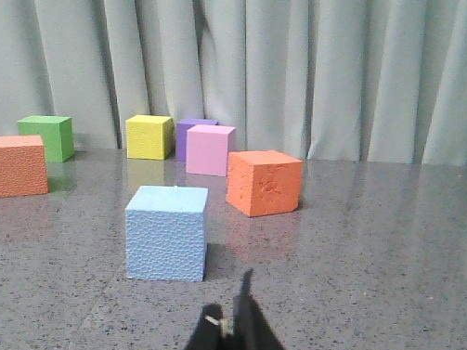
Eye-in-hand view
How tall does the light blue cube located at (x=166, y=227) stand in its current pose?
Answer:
2.3in.
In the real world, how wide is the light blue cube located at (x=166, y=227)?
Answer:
2.4in.
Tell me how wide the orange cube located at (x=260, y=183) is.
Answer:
3.3in.
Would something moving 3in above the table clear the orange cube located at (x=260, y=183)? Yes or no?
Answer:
Yes.
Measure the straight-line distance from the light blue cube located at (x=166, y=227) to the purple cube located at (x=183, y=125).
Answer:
15.1in.
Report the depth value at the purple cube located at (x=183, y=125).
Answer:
27.6in.
